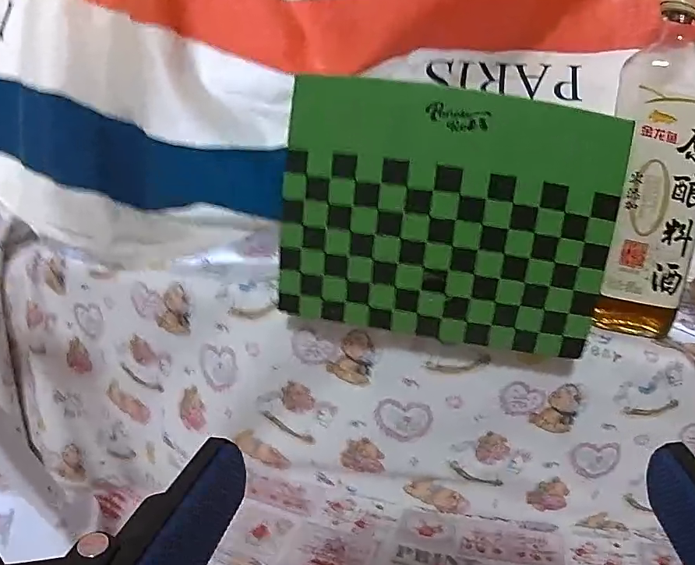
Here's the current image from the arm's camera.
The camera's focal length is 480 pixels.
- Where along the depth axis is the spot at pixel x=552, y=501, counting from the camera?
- 290 millimeters
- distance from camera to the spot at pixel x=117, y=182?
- 323 millimeters
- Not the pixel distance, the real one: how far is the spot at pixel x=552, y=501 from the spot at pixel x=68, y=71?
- 469 millimeters
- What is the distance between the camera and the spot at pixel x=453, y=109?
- 216 millimeters
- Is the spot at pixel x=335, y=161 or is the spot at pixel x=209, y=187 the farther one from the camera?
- the spot at pixel x=209, y=187
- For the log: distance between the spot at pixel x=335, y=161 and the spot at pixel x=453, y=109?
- 65 millimeters
